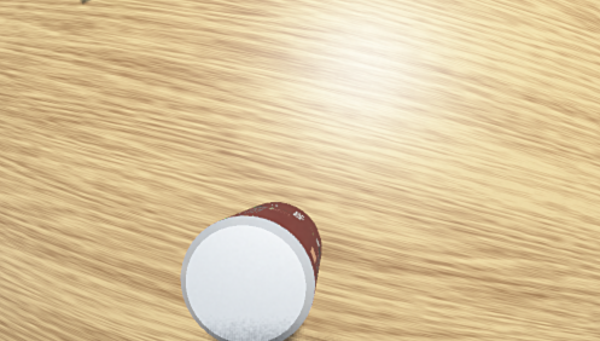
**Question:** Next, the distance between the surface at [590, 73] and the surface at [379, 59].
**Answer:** 17.6 centimeters.

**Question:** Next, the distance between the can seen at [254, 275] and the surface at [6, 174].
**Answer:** 28.0 centimeters.

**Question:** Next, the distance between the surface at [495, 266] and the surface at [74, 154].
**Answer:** 34.3 centimeters.

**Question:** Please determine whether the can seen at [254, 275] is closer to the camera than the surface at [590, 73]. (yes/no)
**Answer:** Yes.

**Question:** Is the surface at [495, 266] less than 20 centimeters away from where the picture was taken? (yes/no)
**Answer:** No.

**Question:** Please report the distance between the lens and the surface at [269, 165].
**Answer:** 33.3 centimeters.

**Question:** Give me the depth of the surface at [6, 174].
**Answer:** 35.1 centimeters.

